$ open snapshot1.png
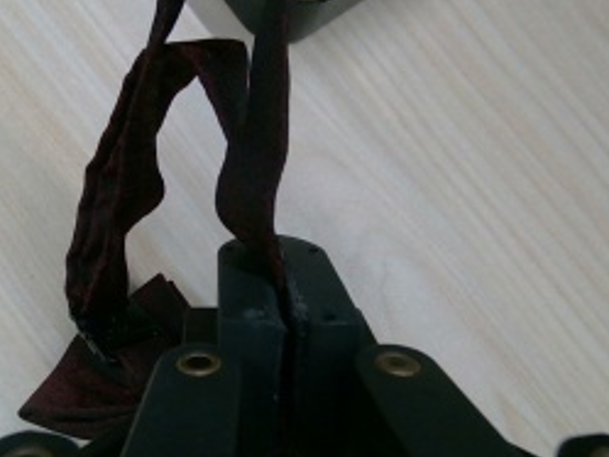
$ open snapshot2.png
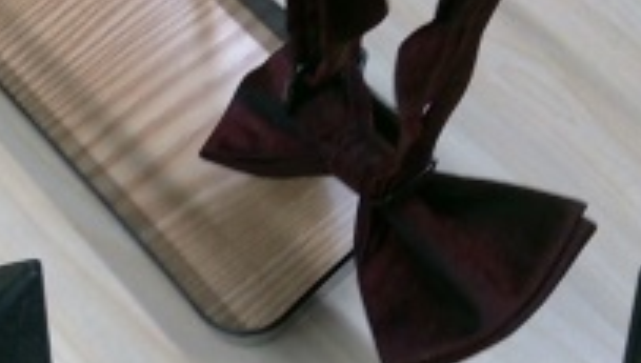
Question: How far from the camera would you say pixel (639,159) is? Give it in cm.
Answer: roughly 28.1 centimetres

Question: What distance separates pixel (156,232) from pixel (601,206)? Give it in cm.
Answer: roughly 17.0 centimetres

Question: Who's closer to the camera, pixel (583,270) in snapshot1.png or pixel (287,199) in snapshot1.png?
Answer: pixel (287,199) in snapshot1.png

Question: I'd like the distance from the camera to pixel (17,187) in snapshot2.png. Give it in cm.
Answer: roughly 26.2 centimetres

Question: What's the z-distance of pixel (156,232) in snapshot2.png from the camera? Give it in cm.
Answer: roughly 25.1 centimetres

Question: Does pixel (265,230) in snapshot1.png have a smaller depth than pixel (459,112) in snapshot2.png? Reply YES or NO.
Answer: YES

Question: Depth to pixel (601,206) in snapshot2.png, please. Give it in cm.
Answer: roughly 27.2 centimetres

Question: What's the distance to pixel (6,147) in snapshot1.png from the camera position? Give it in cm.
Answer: roughly 17.5 centimetres

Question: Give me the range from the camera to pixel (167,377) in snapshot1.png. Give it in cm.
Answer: roughly 6.8 centimetres

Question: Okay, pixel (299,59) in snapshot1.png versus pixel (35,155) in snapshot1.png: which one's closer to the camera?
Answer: pixel (35,155) in snapshot1.png

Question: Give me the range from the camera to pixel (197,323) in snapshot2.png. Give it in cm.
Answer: roughly 24.5 centimetres

